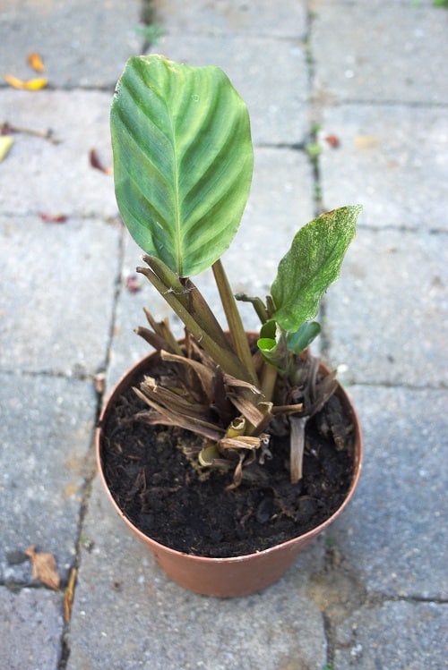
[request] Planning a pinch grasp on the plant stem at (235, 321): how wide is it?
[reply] 8 mm.
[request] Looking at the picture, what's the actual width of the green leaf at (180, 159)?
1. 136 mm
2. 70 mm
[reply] 2.
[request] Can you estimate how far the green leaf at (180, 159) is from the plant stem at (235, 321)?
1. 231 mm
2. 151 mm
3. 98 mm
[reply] 3.
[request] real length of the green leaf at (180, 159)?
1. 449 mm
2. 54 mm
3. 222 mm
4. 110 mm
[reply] 4.
